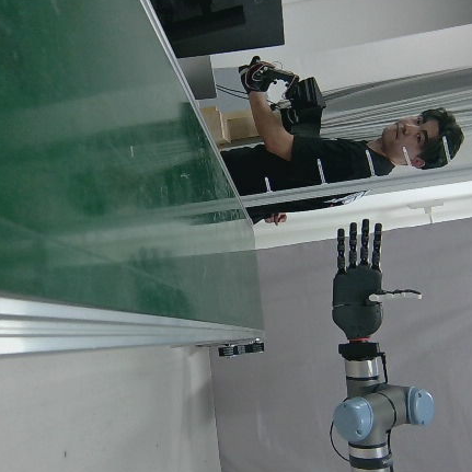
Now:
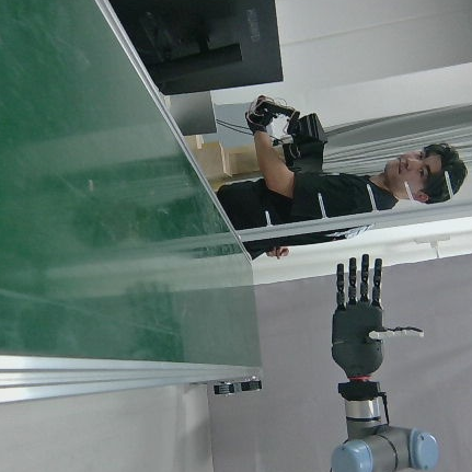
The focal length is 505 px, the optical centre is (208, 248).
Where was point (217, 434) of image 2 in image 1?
[221, 394]
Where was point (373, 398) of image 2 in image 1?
[373, 358]
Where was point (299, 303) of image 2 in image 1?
[300, 269]
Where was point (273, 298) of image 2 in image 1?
[274, 264]
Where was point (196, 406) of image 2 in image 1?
[200, 369]
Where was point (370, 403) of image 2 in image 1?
[369, 363]
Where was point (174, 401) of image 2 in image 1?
[181, 363]
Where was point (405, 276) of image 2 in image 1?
[403, 240]
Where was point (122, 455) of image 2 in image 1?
[136, 412]
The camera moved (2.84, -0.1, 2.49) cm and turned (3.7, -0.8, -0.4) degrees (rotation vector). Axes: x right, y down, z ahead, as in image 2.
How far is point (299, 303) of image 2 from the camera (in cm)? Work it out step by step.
Same point in image 1: (300, 269)
Lens distortion: small
Corrected for the turn = (300, 269) rotated by (-3.7, 0.8, 0.4) degrees = (308, 303)
Disparity in x = 308 - 299 = 9 px, too small to triangulate
Depth by eye ≈ 139.2 cm
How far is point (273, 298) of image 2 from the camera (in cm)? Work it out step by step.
Same point in image 1: (274, 264)
Lens distortion: small
Corrected for the turn = (274, 264) rotated by (-3.7, 0.8, 0.4) degrees = (281, 297)
Disparity in x = 281 - 273 = 8 px, too small to triangulate
Depth by eye ≈ 140.8 cm
